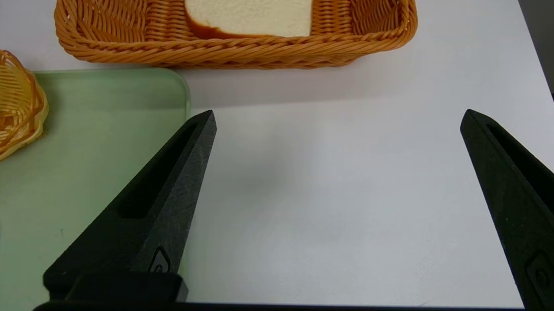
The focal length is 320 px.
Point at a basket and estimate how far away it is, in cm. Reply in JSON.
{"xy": [120, 12], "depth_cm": 31.0}
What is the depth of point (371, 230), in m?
0.303
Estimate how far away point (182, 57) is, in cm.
25.3
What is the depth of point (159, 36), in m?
0.337
